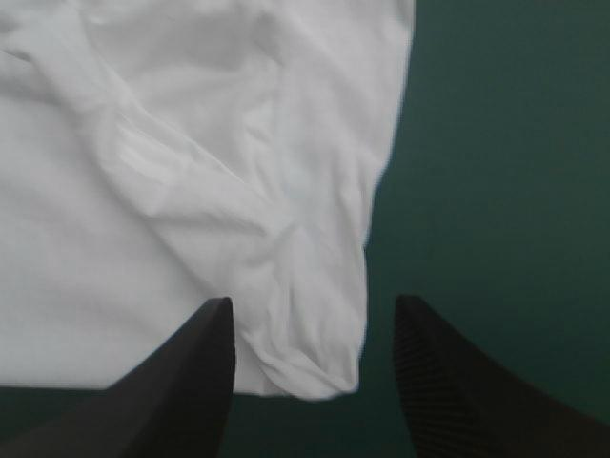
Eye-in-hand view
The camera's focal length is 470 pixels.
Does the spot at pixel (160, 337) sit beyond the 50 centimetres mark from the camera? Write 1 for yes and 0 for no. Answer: 0
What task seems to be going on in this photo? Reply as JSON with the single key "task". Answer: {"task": "handling or folding a piece of cloth"}
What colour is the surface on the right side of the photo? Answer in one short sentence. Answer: The surface is dark green.
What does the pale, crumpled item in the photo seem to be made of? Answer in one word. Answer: Fabric
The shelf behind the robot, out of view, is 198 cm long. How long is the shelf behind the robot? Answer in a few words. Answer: 198 cm long
